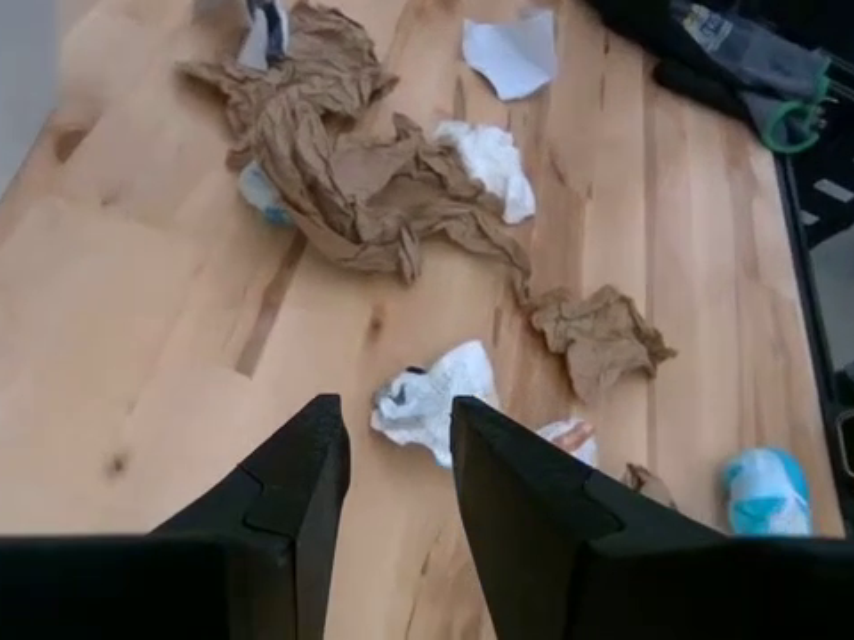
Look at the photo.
Input: If the smaller brown scrap at 598,336 and the blue wrapper exchange spots in this image, where does the blue wrapper sit relative to the smaller brown scrap at 598,336, left or right?
Output: Left.
Input: With y measured upward from the image's bottom edge, is the y of the blue wrapper less than the y of the white scrap at 511,54?
Output: Yes.
Input: Quick one, camera's view: which side of the blue wrapper is farther from the gripper, right or left?
Output: Right.
Input: Ranking the objects by how close they appear to the image's bottom edge, closest first, does the white scrap at 511,54 rank above the blue wrapper?
Output: No.
Input: Which of the white paper wad or the smaller brown scrap at 598,336 does not have the other one to its right, from the camera's view?
Output: The smaller brown scrap.
